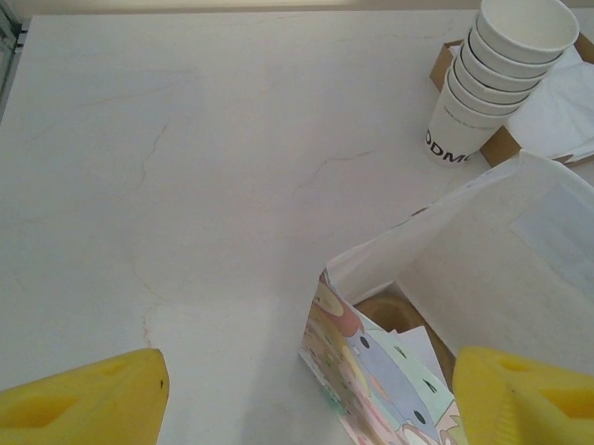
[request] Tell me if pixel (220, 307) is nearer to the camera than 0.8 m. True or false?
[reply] true
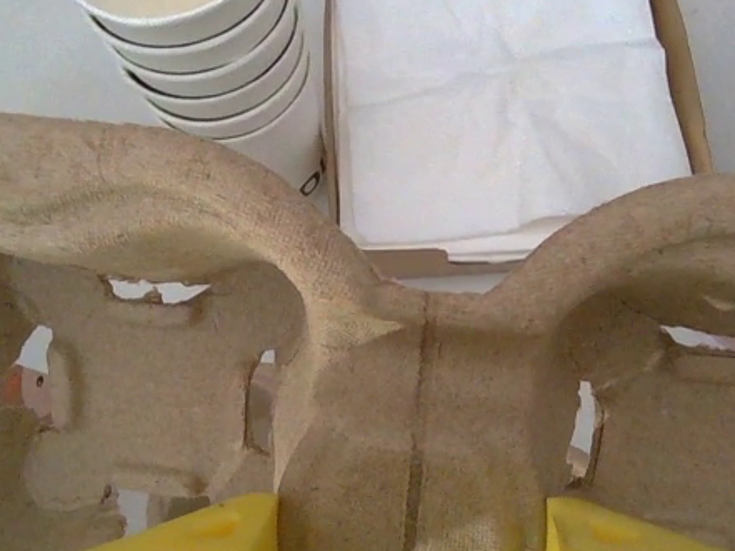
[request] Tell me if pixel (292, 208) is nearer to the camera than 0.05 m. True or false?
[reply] false
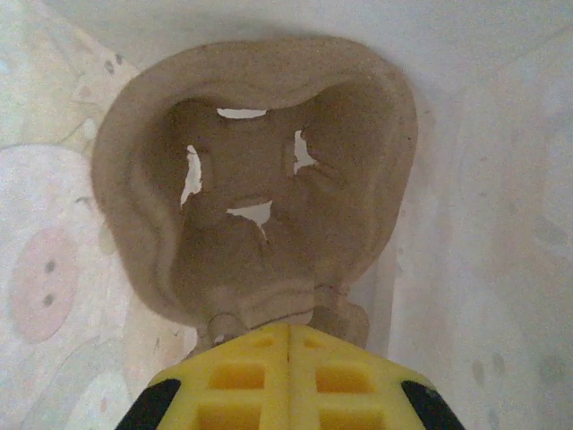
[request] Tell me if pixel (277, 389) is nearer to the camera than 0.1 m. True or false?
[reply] true
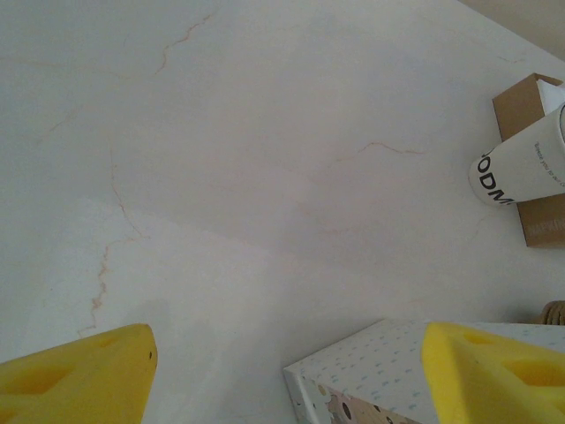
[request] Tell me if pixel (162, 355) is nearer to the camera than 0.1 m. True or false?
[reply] false
